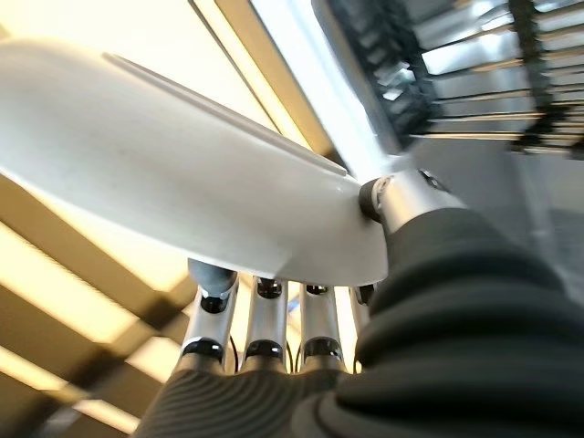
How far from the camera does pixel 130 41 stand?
370 millimetres

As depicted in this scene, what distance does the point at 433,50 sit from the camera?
32.4 centimetres

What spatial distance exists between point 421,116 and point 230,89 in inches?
10.58

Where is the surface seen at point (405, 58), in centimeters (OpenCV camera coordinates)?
(13.3, -19.0, 32.8)

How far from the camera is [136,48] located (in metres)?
0.37

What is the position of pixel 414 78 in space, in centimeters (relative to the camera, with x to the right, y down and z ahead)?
(14.8, -17.4, 34.0)

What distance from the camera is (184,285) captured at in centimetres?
50.5

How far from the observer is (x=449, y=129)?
36.6 centimetres

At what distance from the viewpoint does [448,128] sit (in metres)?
0.37

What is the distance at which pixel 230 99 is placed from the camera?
424 millimetres

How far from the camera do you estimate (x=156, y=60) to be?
0.38 m

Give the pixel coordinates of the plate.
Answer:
(165, 172)
